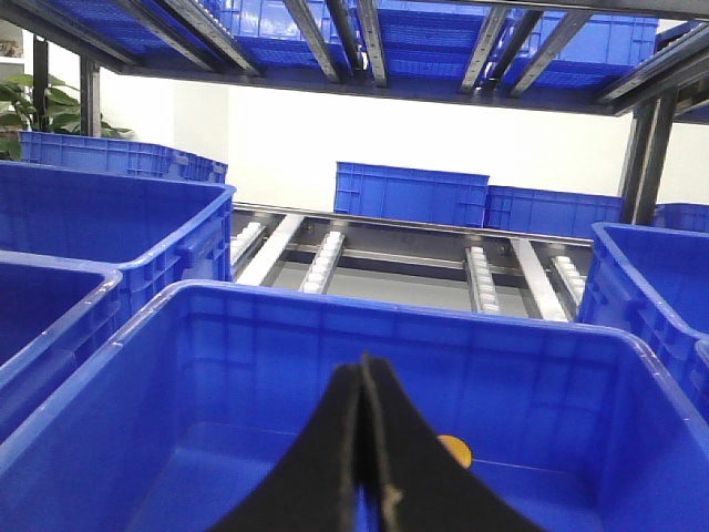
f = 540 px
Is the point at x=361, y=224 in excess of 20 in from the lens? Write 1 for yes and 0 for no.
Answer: 1
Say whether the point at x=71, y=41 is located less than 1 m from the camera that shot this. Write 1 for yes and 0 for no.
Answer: 0
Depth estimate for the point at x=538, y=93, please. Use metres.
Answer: 1.912 m
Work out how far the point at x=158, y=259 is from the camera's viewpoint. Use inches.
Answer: 22.7 in
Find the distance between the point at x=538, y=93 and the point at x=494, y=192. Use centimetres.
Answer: 48.1 cm
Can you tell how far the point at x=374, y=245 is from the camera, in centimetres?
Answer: 115.8 cm
